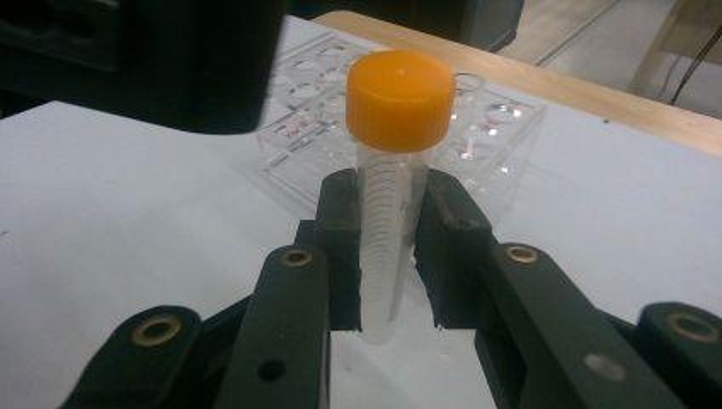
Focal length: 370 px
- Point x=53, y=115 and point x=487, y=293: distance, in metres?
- 0.402 metres.
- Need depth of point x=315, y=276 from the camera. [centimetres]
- 6.7 centimetres.
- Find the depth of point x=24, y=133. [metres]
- 0.306 metres.
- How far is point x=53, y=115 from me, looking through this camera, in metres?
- 0.327 metres.
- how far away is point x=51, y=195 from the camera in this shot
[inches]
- 10.1 inches.
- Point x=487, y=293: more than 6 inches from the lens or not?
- No.
